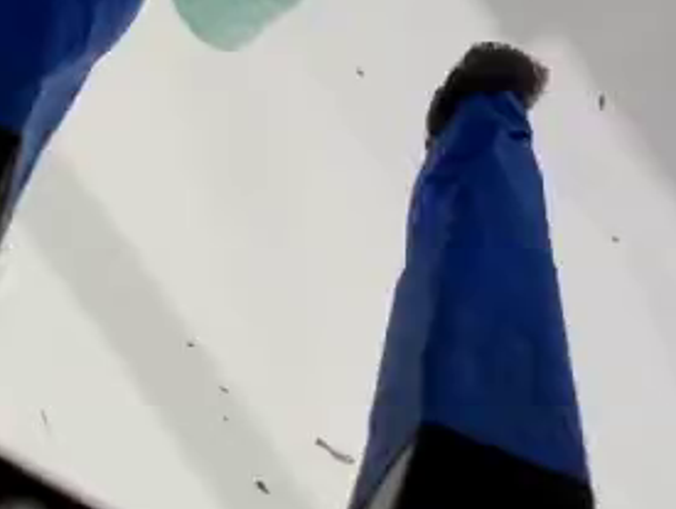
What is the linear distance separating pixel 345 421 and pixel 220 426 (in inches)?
1.79

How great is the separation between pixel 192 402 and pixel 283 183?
0.280 ft

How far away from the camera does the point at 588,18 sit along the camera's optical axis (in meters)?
0.217

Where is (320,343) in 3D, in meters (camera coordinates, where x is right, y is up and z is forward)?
(-0.004, -0.022, 0.300)

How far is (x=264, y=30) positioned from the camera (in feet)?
0.856

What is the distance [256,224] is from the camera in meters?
0.293

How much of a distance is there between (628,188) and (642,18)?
0.035 meters

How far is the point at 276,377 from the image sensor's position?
316 millimetres

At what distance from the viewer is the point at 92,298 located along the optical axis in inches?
13.42

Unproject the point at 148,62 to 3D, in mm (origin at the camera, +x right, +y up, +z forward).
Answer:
(-44, 45, 285)

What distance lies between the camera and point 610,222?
0.237 meters

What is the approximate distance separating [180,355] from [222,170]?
65mm

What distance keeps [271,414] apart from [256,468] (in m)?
0.022

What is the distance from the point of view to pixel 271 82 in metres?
0.269

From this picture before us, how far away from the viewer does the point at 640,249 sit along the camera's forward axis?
0.236 metres

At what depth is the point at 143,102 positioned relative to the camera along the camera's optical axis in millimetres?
293

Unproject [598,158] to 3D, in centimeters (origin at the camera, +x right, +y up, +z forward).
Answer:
(5.1, 1.9, 23.1)

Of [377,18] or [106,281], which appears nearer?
[377,18]

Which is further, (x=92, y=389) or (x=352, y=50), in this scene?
(x=92, y=389)

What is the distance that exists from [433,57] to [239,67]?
0.051m
